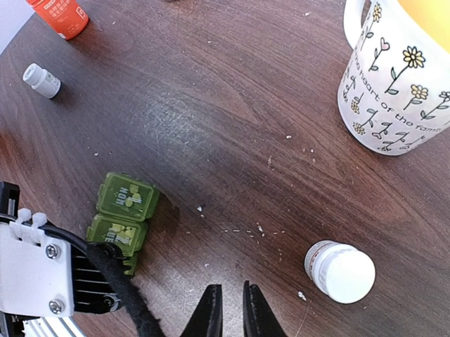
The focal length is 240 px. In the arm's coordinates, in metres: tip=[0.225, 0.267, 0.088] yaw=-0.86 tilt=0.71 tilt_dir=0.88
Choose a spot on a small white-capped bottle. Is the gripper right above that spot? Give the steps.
Small white-capped bottle: pixel (342, 272)
Going straight down, the gripper lands at: (248, 268)
Offset right in the picture ≈ 0.054 m
Offset up in the picture ≈ 0.003 m
Picture right, in the arm's axes = (cos(yaw), sin(yaw)) = (cos(-0.86), sin(-0.86)) = (0.652, -0.758)
Picture up, in the arm's axes = (-sin(yaw), cos(yaw)) = (0.758, 0.652)
Move = offset right × picture right + offset up × picture up = 0.054 × (0.652, -0.758) + 0.003 × (0.758, 0.652) = (0.037, -0.039) m
New position = tip + move = (0.225, 0.267) + (0.037, -0.039) = (0.262, 0.228) m
Length of the move = √(0.037² + (-0.039)²) = 0.054 m
Lined up (within 0.02 m)? 0.054 ≥ 0.02, so no
